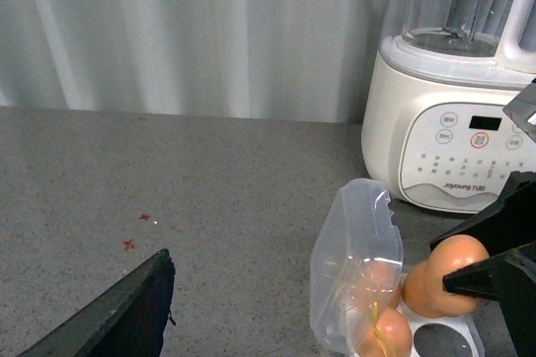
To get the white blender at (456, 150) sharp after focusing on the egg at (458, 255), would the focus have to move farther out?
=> yes
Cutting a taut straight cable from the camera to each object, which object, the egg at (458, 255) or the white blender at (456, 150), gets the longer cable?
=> the white blender
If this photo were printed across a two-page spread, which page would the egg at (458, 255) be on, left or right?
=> right
